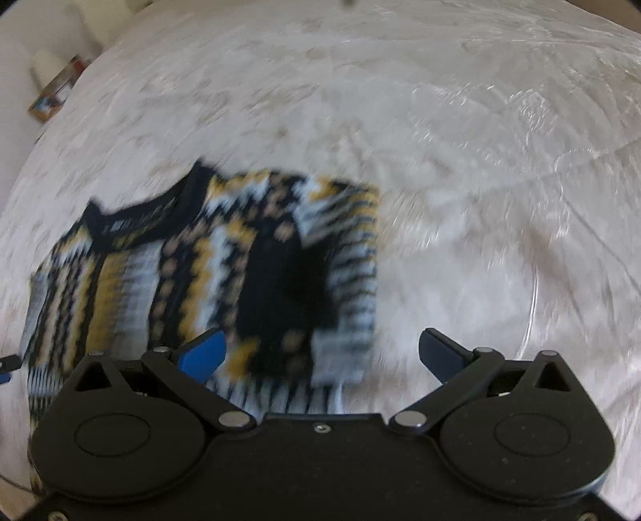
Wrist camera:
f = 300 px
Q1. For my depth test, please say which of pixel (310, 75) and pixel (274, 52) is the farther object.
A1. Pixel (274, 52)

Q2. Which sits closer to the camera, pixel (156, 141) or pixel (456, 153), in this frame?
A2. Pixel (456, 153)

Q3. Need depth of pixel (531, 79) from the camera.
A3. 21.9 cm

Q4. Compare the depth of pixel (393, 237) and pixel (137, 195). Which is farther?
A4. Pixel (137, 195)

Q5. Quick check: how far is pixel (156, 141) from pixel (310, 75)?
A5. 21.1 cm

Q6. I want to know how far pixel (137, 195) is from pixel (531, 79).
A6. 45.6 cm

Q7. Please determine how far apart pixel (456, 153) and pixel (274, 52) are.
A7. 31.5 cm

